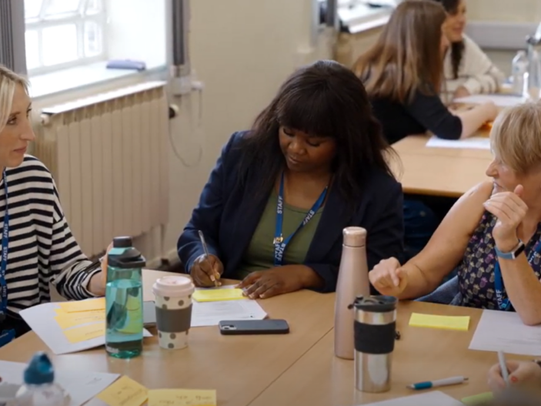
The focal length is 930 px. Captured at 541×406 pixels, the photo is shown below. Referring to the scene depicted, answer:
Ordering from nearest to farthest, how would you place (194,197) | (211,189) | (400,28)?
(211,189) → (400,28) → (194,197)

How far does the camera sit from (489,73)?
5.27 m

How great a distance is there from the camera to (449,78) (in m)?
5.22

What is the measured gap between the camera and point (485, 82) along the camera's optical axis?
5.12 metres

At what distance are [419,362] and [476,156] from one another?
1962 millimetres

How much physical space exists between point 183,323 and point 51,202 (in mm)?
711

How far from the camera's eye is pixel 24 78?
91.0 inches

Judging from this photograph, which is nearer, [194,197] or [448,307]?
[448,307]

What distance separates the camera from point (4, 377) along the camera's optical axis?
5.59 ft

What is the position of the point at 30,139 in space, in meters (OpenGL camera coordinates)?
(-0.59, 0.15, -2.28)

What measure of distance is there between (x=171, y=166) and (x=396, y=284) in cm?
243

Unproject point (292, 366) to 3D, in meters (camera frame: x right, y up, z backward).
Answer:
(0.04, -0.32, -1.83)

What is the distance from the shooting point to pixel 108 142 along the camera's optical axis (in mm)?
3698

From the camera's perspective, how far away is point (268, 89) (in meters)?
5.13

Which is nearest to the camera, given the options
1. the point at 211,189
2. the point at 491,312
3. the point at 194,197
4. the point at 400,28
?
the point at 491,312

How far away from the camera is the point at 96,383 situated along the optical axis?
169 centimetres

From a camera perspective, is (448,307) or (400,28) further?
(400,28)

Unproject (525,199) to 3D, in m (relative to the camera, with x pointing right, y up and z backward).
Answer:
(0.60, 0.01, -2.19)

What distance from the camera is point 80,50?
157 inches

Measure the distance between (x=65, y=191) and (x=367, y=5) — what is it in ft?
12.8

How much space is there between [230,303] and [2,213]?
0.62m

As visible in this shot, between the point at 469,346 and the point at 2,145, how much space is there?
117cm

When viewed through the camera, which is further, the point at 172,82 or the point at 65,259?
the point at 172,82
